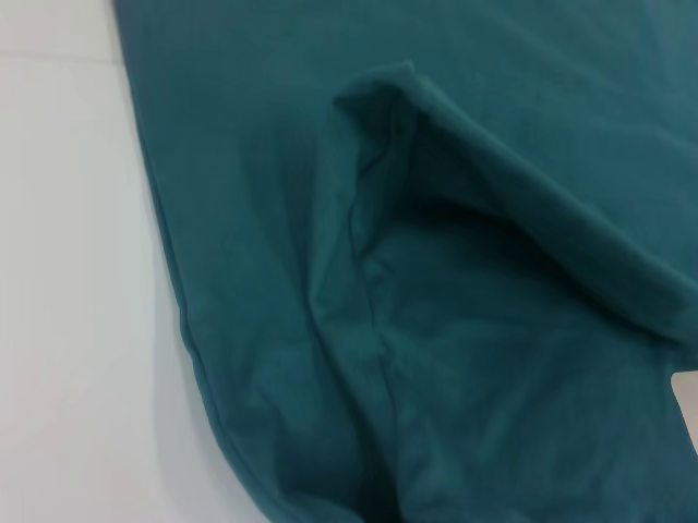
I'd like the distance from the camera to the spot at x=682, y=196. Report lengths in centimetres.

34.6

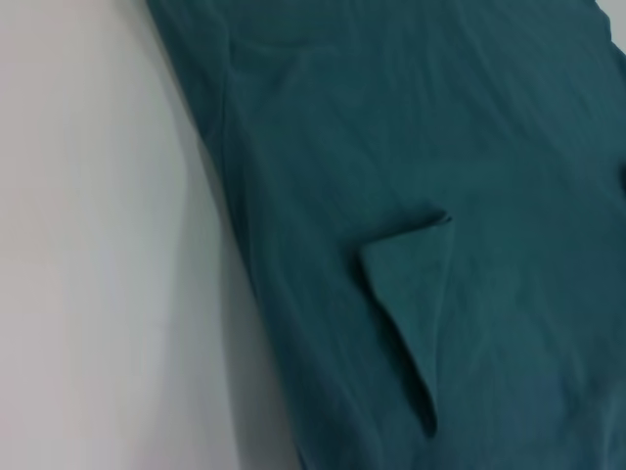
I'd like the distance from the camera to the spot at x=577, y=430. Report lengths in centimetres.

30.4

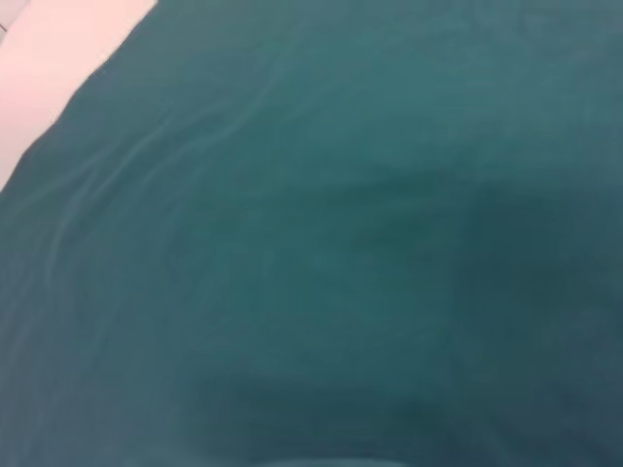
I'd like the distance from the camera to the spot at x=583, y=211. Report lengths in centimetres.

28.5

